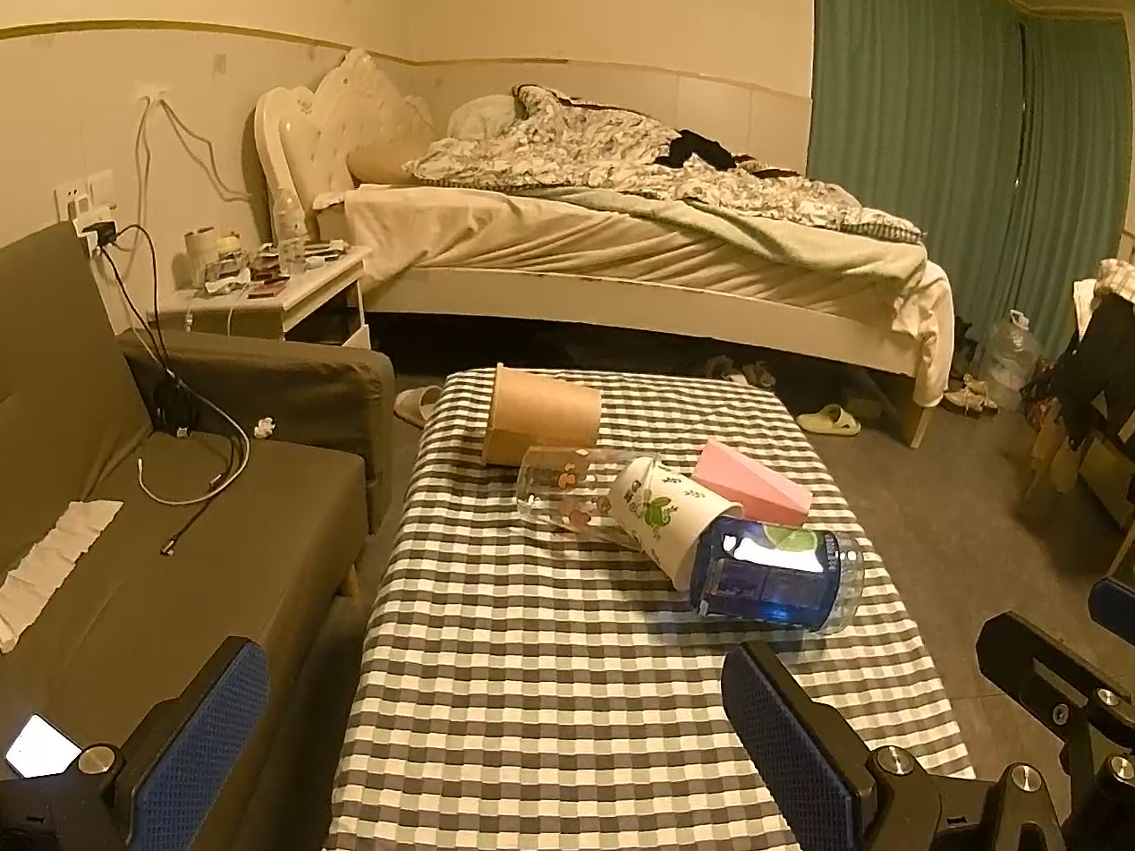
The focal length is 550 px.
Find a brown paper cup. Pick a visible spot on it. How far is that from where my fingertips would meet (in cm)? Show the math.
Where the fingertips would meet: pixel (493, 629), depth ~ 13.1 cm
Brown paper cup: pixel (531, 409), depth ~ 41.9 cm
Forward = object depth - fingertip depth = 41.9 - 13.1 = 28.8 cm
Right of the fingertips ~ 2.9 cm
Down from the fingertips ~ -9.4 cm
Distance = sqrt(forward**2 + right**2 + down**2) = sqrt(28.8**2 + 2.9**2 + (-9.4)**2) = 30.4 cm
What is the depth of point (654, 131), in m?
1.643
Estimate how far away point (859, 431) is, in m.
1.520
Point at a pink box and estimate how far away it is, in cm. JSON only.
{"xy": [770, 497], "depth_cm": 37.0}
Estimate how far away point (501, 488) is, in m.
0.455
